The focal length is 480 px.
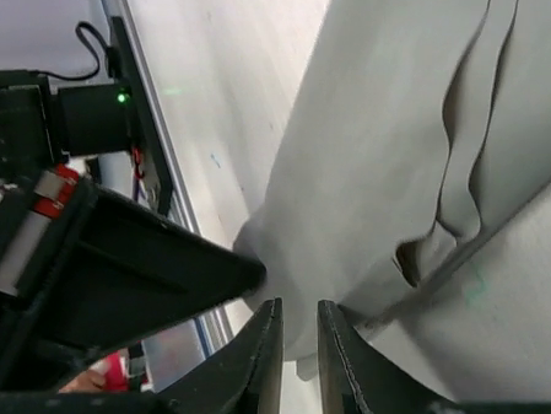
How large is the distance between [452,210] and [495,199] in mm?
10

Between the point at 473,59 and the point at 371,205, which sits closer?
the point at 473,59

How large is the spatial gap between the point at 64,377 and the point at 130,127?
0.299 metres

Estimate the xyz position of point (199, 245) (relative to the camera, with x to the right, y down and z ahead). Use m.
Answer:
(-0.032, 0.016, 0.209)

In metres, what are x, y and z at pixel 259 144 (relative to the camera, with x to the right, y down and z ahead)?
(-0.007, -0.029, 0.225)

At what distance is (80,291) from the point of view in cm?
17.8

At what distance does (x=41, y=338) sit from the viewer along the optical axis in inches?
6.60

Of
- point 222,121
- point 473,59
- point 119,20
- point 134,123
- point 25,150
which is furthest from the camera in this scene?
point 119,20

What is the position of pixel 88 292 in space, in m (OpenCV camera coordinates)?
(-0.068, 0.031, 0.179)

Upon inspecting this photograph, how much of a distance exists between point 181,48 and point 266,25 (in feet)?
0.459

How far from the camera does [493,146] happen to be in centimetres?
9.7

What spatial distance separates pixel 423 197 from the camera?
115 mm

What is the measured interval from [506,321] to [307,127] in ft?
0.267

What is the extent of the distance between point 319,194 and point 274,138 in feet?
0.191

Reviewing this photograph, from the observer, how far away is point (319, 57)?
14.0 centimetres

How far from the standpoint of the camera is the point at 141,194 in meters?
0.527

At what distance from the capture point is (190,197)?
0.368 metres

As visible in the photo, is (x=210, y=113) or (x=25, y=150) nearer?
(x=210, y=113)

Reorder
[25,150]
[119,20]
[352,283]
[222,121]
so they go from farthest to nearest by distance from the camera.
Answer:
[119,20] > [25,150] > [222,121] > [352,283]

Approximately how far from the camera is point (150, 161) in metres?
0.421

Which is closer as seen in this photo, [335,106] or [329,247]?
[335,106]

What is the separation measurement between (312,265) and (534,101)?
0.103 meters

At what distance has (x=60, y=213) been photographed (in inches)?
6.94
